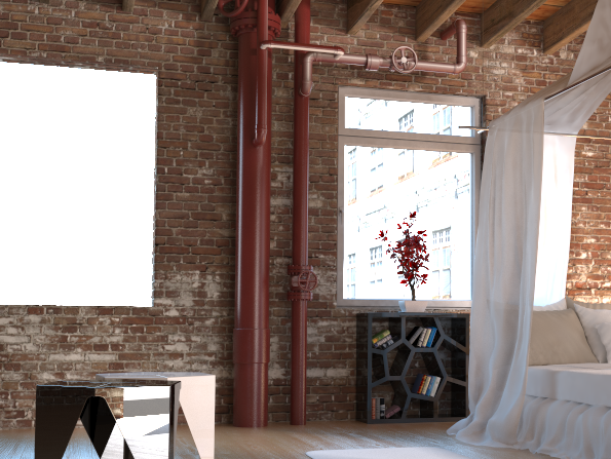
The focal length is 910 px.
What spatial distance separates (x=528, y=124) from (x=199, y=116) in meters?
2.63

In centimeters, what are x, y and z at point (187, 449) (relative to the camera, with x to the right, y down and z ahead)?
(-69, 131, 536)

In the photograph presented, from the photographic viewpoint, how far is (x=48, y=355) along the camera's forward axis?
657cm

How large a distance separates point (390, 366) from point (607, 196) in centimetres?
247

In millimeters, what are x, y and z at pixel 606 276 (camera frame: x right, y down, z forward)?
(2614, 409, 7732)

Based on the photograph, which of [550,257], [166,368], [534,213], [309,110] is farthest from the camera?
[309,110]

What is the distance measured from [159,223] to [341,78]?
6.11ft

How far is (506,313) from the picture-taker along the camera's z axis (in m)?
5.70

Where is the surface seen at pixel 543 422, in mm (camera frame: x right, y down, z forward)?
(1393, 1124, 5164)

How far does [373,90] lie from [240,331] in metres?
2.29

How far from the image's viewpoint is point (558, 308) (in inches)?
241

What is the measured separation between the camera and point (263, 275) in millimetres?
6707

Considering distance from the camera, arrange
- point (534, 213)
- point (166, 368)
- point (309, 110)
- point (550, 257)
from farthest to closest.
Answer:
point (309, 110) → point (166, 368) → point (550, 257) → point (534, 213)

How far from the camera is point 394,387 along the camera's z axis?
7.10 metres

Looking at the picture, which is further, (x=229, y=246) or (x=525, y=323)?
(x=229, y=246)

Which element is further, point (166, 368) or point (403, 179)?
point (403, 179)

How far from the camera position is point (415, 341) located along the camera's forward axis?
7.03 meters

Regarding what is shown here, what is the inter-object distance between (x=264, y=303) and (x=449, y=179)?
6.53 ft

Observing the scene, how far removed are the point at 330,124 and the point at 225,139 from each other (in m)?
0.85

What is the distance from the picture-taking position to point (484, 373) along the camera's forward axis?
5951mm

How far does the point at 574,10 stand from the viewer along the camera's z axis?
24.0 ft

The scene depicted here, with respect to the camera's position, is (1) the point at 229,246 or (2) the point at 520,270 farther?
(1) the point at 229,246

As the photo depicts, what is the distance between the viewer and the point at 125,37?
6951mm
